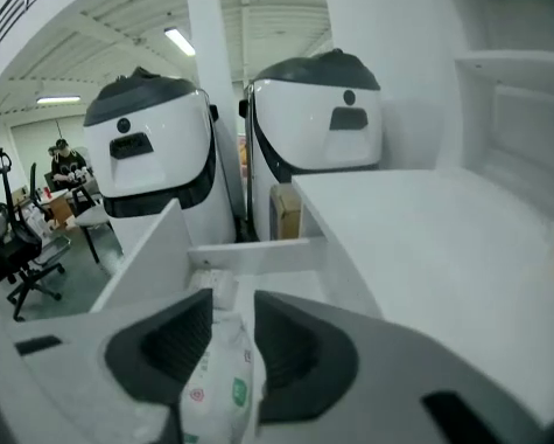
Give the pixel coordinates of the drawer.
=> 146,252
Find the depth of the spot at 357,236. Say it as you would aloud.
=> seventeen centimetres
